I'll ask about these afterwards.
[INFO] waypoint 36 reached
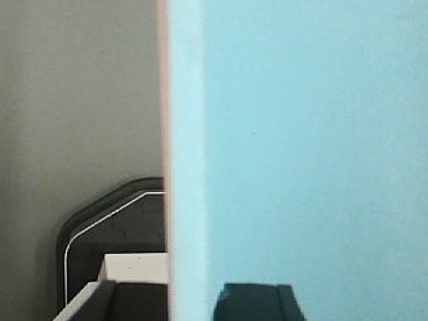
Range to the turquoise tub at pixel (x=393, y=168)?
20.7 centimetres
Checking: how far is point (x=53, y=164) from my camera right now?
99.1 centimetres
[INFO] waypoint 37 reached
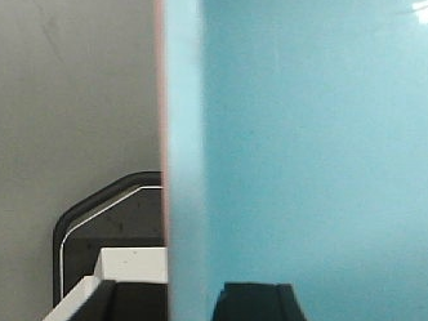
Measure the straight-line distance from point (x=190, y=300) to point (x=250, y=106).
10.2 centimetres
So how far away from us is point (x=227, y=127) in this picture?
18.6 centimetres
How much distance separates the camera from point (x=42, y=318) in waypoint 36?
109.8 centimetres
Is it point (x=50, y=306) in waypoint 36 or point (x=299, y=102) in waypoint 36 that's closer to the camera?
point (x=299, y=102) in waypoint 36
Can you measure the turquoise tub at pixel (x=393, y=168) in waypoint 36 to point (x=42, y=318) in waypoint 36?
99.9 centimetres
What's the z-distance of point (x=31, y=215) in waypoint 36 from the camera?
100.0 centimetres
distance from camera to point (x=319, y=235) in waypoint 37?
19.1 centimetres
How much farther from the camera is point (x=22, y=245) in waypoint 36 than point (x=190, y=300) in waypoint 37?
91.7 centimetres
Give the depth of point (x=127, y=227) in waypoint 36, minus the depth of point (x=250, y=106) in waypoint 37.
88.4 centimetres
